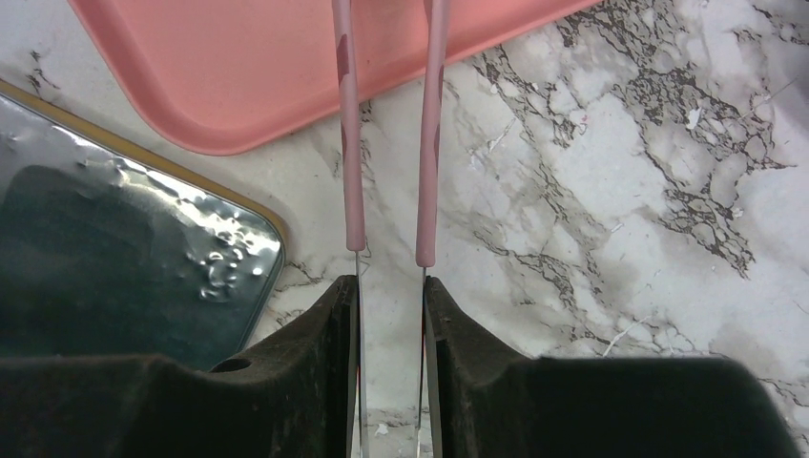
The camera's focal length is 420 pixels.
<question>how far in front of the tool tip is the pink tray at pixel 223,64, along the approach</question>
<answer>The pink tray at pixel 223,64 is 7.7 cm ahead.</answer>
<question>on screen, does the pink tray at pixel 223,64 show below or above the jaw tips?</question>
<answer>In the 2D image, the pink tray at pixel 223,64 is above the jaw tips.</answer>
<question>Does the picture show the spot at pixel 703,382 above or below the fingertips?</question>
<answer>In the picture, the spot at pixel 703,382 is below the fingertips.</answer>
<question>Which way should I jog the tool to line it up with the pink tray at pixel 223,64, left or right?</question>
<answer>Left!</answer>
